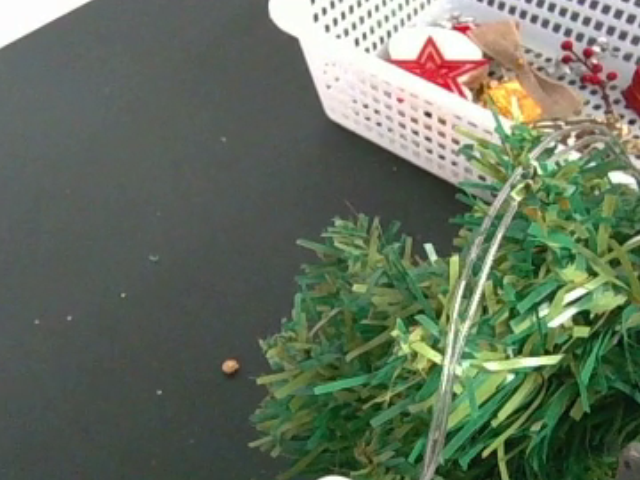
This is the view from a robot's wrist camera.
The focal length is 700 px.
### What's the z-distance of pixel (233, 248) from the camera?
47.0 centimetres

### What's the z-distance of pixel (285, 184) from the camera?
50.8 centimetres

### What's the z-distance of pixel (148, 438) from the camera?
38.6 centimetres

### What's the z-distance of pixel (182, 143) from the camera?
53.2 centimetres

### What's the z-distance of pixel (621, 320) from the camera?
14.6 centimetres

